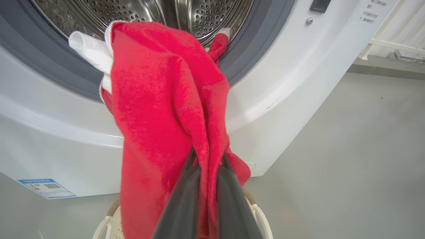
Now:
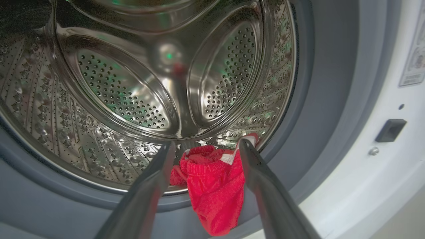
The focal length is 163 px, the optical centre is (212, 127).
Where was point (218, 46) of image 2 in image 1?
out of view
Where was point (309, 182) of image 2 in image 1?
[261, 39]
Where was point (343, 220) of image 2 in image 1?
[288, 86]
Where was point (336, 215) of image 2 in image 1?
[284, 83]
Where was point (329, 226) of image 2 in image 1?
[278, 92]
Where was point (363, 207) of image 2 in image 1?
[302, 74]
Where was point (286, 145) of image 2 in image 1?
[251, 20]
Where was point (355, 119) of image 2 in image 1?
out of view
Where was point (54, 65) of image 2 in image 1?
out of view
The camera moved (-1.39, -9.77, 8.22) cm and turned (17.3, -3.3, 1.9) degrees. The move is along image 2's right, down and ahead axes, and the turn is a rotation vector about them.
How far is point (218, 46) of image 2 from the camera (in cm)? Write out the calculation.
Match in image 1: out of view, so can't triangulate
Estimated depth ≈ 39.3 cm
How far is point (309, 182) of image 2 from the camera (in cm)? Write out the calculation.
Match in image 1: (261, 39)
Lens distortion: small
Corrected for the turn = (261, 39) rotated by (-17.3, 3.3, -1.9) degrees = (264, 93)
Shift in y = 93 - 182 = -89 px
Pixels from centre = 93 - 127 = -34 px
Depth = (focal length · move down - pixels from centre · move ahead) / shift = (163 · (-9.77) - (-34) · 8.22) / (-89) = (-1592.51 - (-279.48)) / (-89) = -1313.03 / (-89) = 14.8 cm
